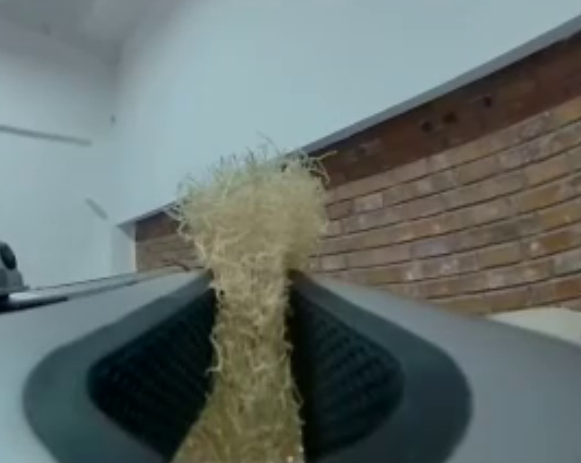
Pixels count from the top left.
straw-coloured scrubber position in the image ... (250, 317)
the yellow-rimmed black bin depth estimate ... no yellow-rimmed black bin in this image
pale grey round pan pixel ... not found
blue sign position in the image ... no blue sign in this image
